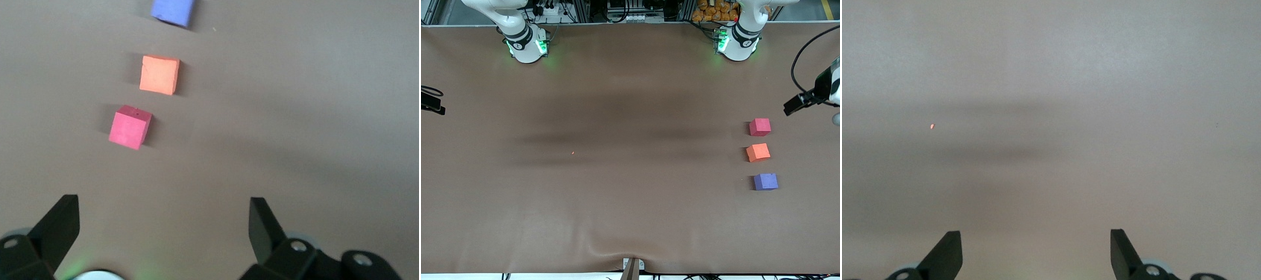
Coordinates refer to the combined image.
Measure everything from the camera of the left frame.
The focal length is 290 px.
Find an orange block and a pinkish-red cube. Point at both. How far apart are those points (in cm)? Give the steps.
Orange block: pixel (159, 75), depth ≈ 51.3 cm
Pinkish-red cube: pixel (130, 127), depth ≈ 53.7 cm
Difference in the image plane ≈ 11.0 cm
Depth difference = 53.7 − 51.3 = 2.4 cm
Distance = √(difference in the image plane² + depth difference²) = √(11.0² + 2.4²) = 11.3 cm
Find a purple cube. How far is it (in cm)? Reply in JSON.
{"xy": [171, 5], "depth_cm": 48.7}
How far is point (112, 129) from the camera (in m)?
0.541
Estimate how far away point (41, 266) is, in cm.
8.8
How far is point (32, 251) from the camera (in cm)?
10.6
